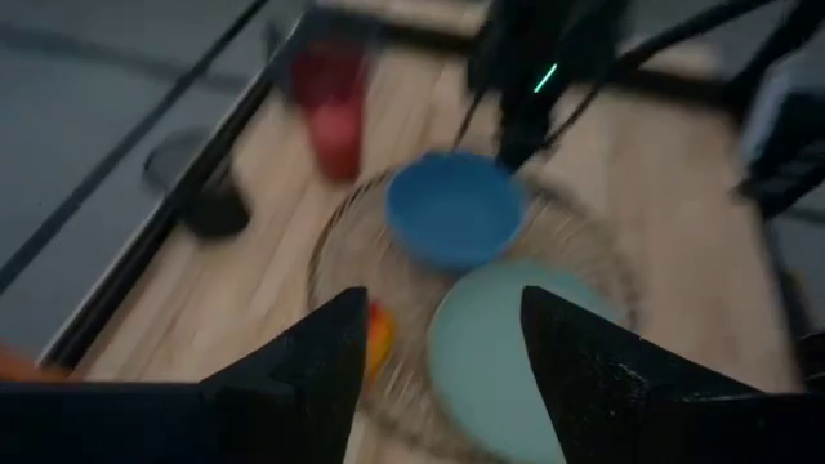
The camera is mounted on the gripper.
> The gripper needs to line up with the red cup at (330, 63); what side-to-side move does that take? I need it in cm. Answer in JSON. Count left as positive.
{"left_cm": 10.8}
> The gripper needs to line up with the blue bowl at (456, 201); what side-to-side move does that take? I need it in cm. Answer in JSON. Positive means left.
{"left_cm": -4.0}
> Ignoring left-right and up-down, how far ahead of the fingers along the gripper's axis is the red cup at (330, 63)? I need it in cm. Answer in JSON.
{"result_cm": 41.4}
